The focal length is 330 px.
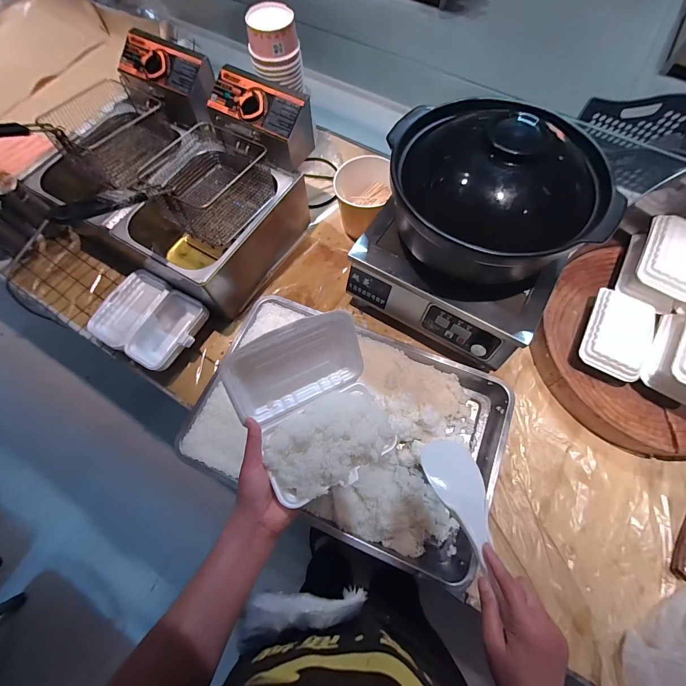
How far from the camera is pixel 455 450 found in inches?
19.55

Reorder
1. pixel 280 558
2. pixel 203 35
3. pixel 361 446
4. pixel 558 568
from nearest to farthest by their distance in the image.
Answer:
pixel 361 446 < pixel 558 568 < pixel 203 35 < pixel 280 558

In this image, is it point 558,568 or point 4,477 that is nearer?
point 558,568

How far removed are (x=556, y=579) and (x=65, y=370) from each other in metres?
1.885

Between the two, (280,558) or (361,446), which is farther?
(280,558)

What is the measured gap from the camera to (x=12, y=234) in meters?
0.813

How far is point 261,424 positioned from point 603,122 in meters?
1.976

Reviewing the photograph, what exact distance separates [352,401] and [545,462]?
1.514ft

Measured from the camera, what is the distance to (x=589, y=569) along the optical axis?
1.929ft

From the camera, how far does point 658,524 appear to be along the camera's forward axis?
61.6 centimetres

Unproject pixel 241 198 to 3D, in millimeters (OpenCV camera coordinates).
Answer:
(-222, -317, 730)

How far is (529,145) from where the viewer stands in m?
0.492

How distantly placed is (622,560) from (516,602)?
0.385m

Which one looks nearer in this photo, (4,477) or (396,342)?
(396,342)

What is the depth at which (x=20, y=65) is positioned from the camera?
3.743 ft

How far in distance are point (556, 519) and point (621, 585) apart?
137mm

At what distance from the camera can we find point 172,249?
793mm

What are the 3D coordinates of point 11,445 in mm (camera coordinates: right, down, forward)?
(-1420, 439, 1425)

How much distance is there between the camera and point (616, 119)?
4.809 ft

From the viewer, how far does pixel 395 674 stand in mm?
306

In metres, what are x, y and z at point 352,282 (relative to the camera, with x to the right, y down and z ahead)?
(0.021, -0.132, 0.724)

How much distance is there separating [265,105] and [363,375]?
0.588 m

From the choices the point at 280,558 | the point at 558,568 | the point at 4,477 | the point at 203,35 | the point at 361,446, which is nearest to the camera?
the point at 361,446
